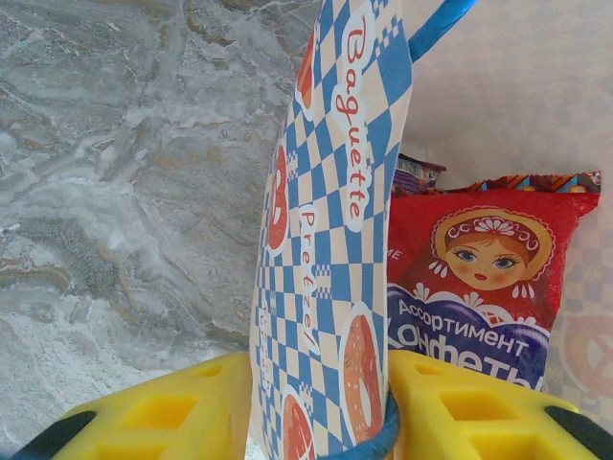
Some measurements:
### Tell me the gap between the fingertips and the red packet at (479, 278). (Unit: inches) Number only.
5.9

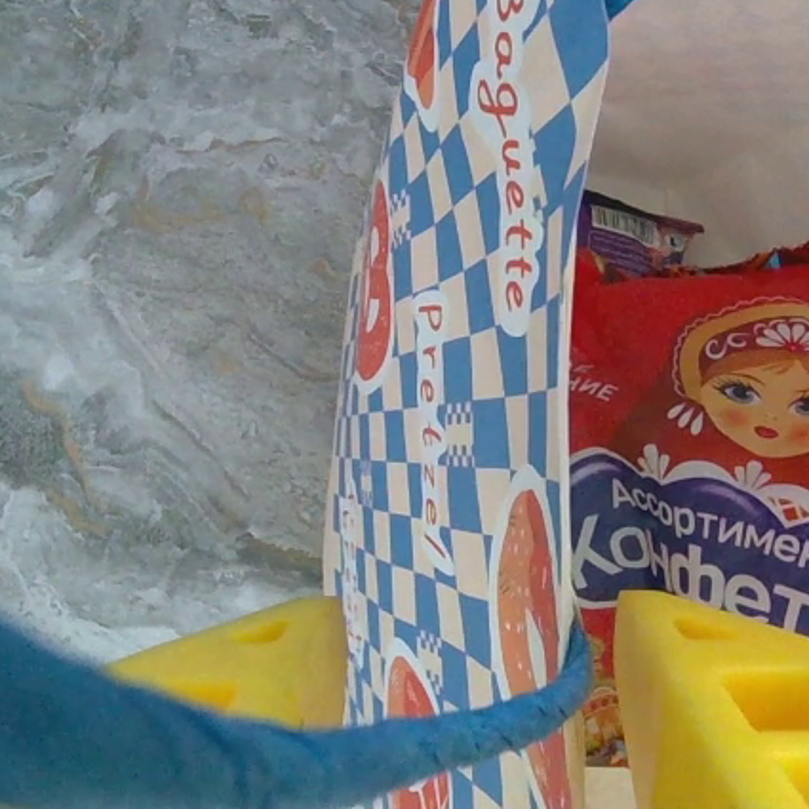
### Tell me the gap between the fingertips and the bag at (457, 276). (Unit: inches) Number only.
2.3

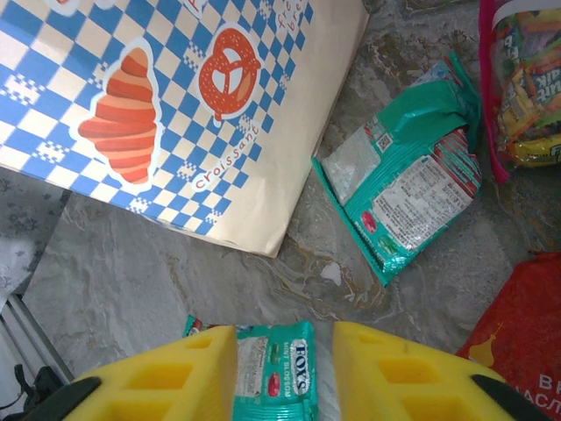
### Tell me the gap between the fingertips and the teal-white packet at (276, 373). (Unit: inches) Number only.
8.2

